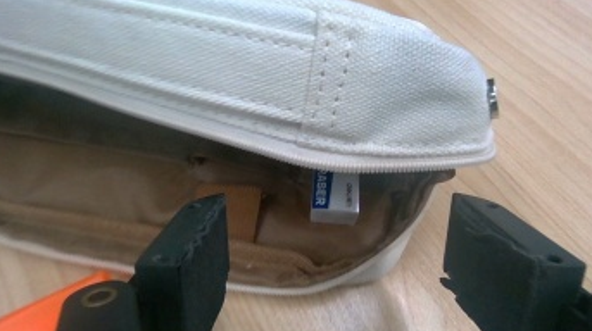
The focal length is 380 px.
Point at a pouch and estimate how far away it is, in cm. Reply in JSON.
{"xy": [133, 102], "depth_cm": 10.8}
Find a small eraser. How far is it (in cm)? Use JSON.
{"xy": [333, 195], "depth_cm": 14.0}
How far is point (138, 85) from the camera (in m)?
0.103
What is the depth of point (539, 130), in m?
0.182
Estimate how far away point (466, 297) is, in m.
0.091
